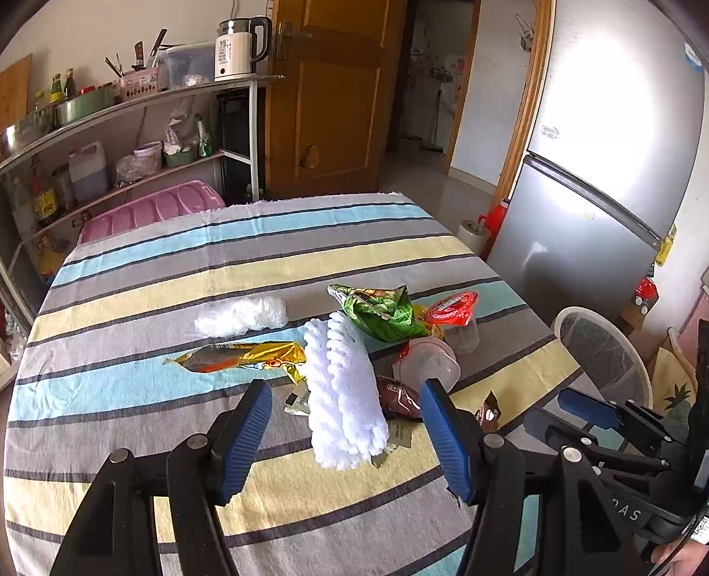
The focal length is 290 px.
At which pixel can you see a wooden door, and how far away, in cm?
(332, 93), 112.8 cm

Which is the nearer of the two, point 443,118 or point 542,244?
point 542,244

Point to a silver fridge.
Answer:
(604,158)

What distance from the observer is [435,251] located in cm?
36.2

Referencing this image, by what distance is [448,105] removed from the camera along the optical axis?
10.114 feet

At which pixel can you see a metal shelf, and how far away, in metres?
[254,129], 0.872 metres

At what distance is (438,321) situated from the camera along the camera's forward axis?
215 mm

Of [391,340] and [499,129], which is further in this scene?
[499,129]

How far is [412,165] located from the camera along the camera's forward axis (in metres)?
2.558

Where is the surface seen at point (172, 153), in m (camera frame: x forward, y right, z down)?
(0.903, -0.728, -0.563)

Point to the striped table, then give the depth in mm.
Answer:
(164, 280), 265 mm

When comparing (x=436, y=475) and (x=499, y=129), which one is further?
(x=499, y=129)

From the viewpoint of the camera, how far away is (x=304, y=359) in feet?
0.616

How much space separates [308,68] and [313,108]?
0.663 feet

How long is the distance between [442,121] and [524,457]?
13.244 feet

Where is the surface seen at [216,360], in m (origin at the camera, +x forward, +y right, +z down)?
(0.157, -0.084, 0.043)

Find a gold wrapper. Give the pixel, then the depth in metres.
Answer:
(239, 357), 0.166 metres

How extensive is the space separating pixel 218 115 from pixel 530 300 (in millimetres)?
1479

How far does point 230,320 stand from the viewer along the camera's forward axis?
0.211 meters

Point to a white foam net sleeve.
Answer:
[344, 392]

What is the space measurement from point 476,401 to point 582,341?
15.06 inches

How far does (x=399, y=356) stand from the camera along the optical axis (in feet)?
0.672

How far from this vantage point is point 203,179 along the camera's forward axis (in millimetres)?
1120
